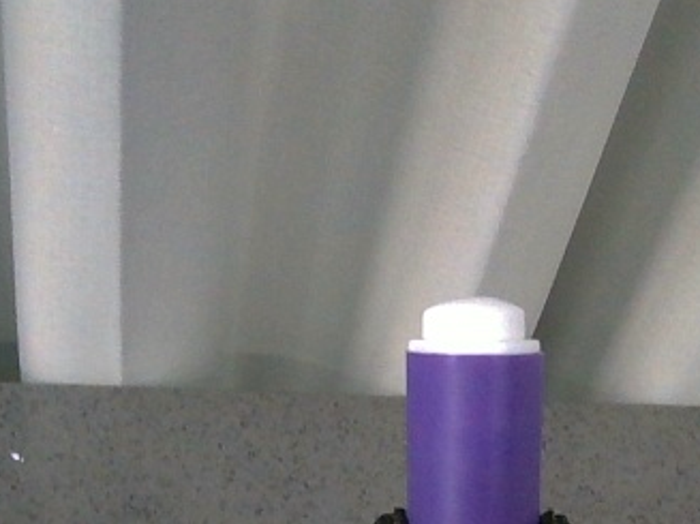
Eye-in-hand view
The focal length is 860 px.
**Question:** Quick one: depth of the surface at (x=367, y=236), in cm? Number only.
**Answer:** 42.8

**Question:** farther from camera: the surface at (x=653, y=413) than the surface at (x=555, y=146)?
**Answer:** Yes.

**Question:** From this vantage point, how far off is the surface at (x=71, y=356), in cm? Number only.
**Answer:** 38.3

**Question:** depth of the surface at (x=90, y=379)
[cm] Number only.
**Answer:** 39.0

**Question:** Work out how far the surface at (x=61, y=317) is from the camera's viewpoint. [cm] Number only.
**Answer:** 37.3

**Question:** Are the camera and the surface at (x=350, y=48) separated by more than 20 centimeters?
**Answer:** Yes.

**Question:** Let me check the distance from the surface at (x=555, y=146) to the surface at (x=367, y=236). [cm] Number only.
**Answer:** 10.7

